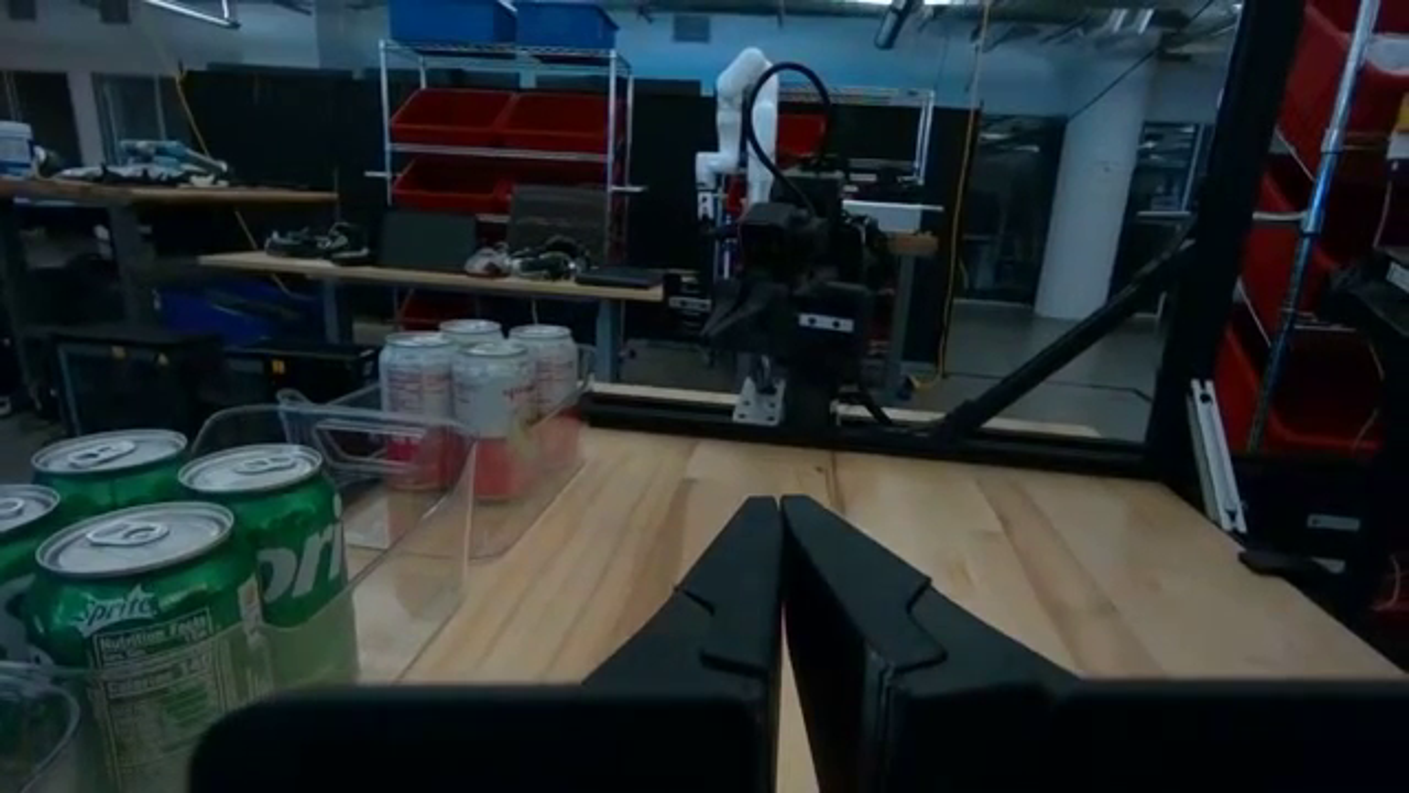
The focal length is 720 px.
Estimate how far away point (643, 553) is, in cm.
51.5
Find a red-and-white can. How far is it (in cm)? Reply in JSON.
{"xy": [419, 353], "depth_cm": 56.0}
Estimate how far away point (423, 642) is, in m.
0.402
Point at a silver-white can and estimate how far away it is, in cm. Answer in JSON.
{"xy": [492, 364], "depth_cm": 55.5}
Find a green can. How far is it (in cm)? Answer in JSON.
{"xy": [144, 617], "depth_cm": 22.8}
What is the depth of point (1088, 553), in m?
0.549
